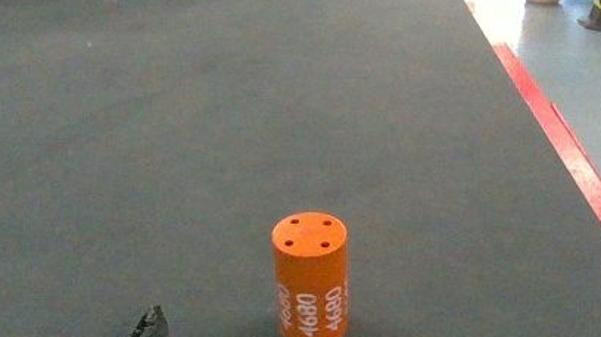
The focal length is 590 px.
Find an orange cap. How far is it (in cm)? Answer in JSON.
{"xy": [308, 281], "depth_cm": 34.0}
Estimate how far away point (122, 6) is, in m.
1.151
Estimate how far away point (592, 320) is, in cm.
40.3
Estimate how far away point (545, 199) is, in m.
0.544
